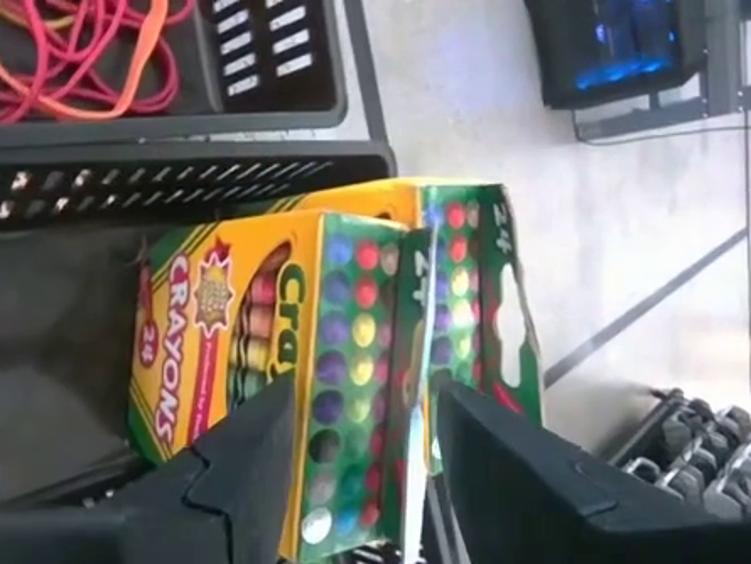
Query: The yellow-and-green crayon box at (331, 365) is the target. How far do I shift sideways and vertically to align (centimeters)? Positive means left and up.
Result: (+0.9, +0.7)
